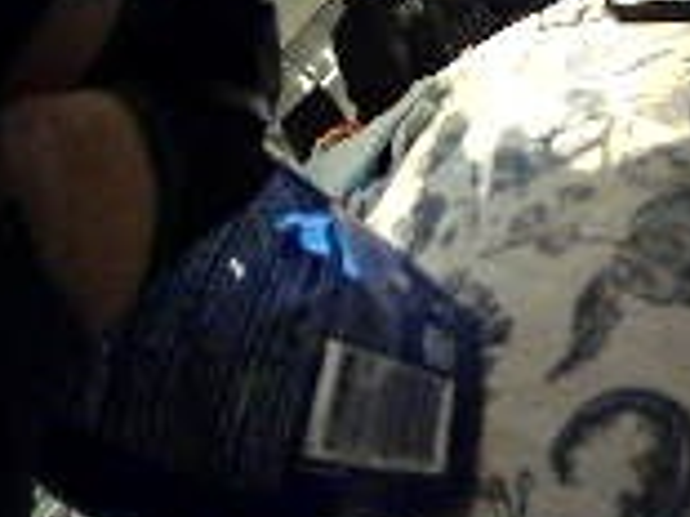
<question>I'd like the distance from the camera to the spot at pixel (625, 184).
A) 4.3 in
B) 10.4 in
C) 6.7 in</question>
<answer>A</answer>
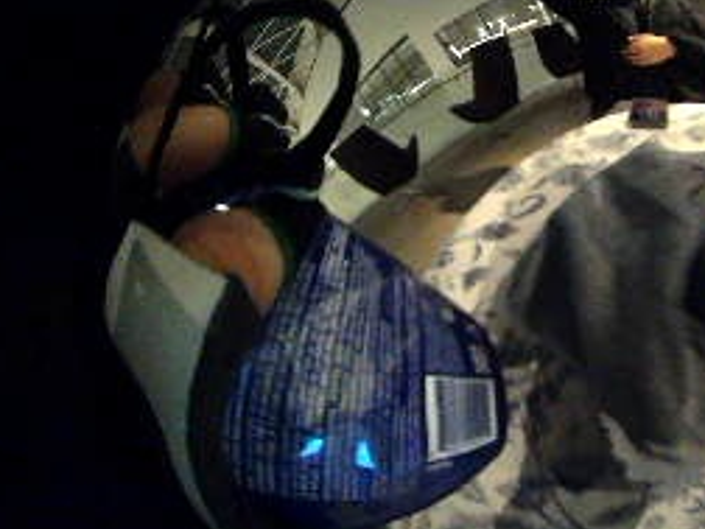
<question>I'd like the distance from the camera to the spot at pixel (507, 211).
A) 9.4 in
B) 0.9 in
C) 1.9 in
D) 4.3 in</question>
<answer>A</answer>
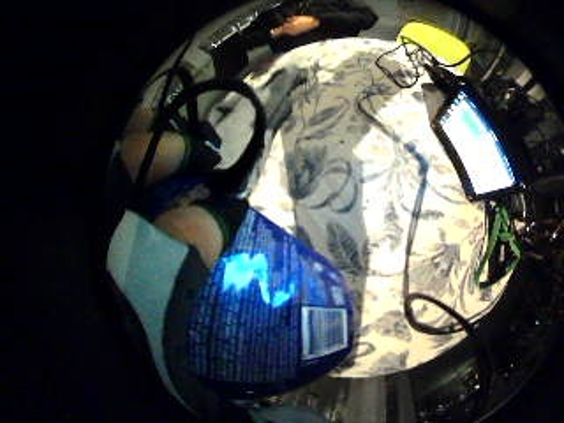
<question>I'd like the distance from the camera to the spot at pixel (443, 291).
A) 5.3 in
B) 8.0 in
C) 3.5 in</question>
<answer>A</answer>
